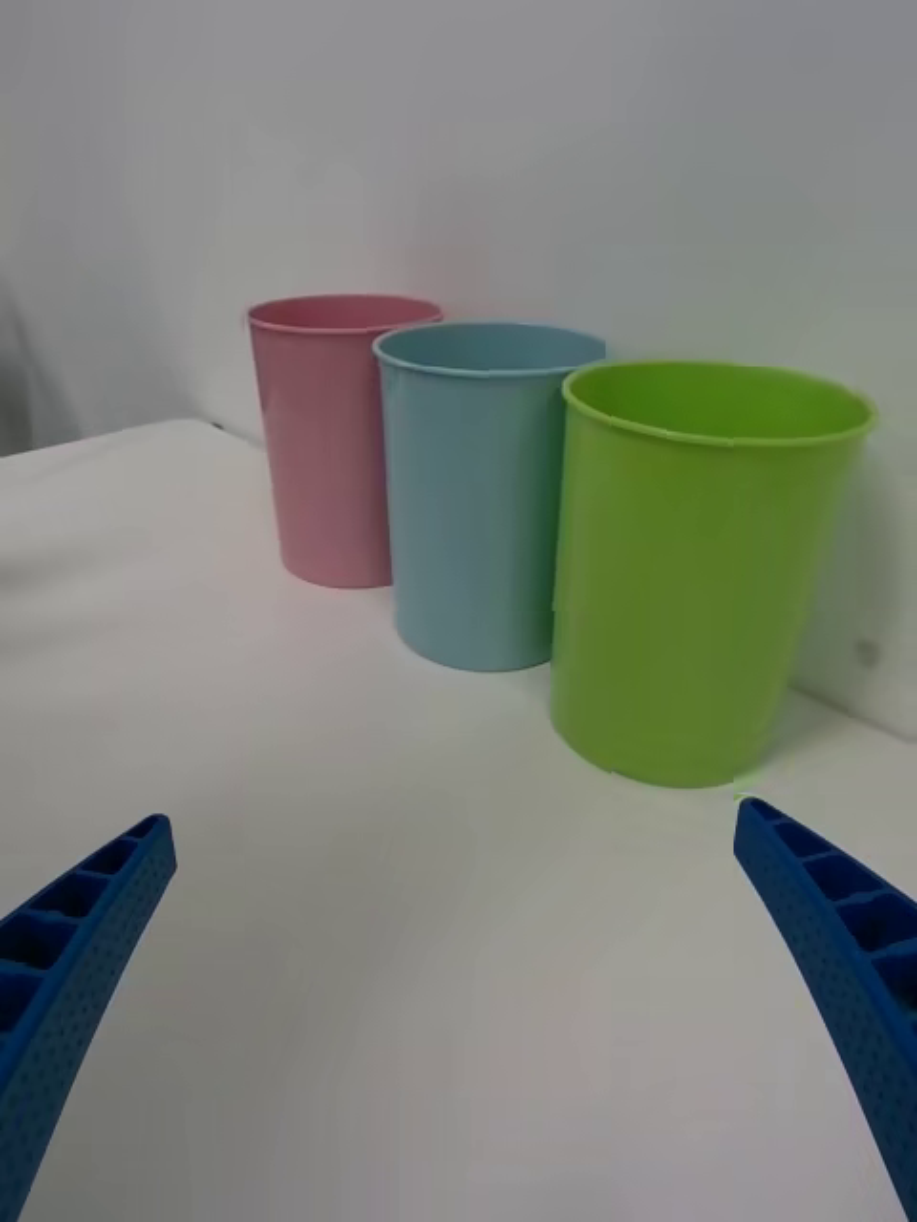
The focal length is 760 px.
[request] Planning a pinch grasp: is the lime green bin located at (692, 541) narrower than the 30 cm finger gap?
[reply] yes
